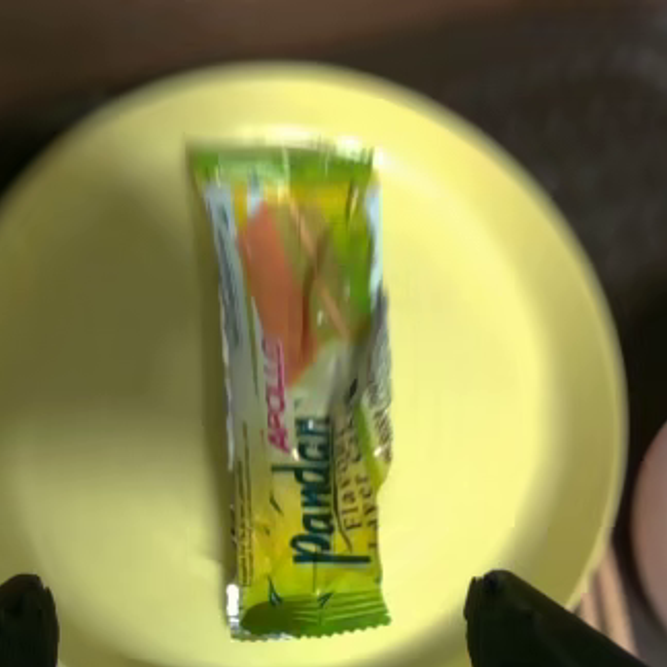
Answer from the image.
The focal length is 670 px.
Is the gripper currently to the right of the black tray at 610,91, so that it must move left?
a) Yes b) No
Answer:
b) No
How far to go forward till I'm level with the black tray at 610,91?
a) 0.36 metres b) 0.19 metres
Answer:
b) 0.19 metres
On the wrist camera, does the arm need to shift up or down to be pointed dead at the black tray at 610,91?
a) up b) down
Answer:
a) up
